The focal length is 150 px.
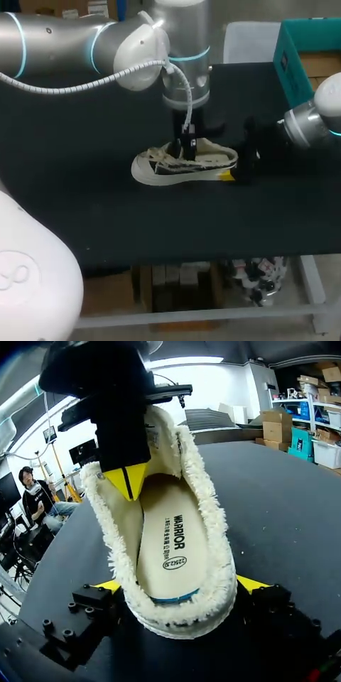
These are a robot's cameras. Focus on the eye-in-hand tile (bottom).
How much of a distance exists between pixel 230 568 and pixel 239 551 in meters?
0.06

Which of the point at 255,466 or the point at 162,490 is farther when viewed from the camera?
the point at 255,466

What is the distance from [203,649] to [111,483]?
0.15 meters

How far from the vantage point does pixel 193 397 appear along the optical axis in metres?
2.35

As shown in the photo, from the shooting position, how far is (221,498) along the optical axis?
0.20m

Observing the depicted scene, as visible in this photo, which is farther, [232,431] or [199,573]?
[232,431]

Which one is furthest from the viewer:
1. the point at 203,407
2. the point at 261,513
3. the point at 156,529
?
the point at 203,407

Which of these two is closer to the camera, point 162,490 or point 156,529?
point 156,529

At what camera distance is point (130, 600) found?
0.215 ft

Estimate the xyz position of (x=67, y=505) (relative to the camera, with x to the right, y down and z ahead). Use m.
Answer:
(-1.337, -0.104, 1.611)

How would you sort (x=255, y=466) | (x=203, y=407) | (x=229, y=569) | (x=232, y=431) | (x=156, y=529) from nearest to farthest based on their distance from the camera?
(x=229, y=569) < (x=156, y=529) < (x=255, y=466) < (x=232, y=431) < (x=203, y=407)

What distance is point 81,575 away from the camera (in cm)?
13.5

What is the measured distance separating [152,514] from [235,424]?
296.8cm

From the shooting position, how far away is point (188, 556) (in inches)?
3.65

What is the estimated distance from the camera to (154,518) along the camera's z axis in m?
0.13

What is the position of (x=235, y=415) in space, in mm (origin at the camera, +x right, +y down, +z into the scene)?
(1290, -2028, 2409)

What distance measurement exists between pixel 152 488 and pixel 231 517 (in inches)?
3.76

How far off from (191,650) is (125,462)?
5.91 inches

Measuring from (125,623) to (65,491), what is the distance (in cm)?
358.8

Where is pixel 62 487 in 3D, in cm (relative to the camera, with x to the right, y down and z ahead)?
(-255.2, -60.9, 284.0)

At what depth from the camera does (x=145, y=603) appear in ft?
0.21

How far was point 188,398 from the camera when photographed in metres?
2.36

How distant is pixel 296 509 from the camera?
143mm
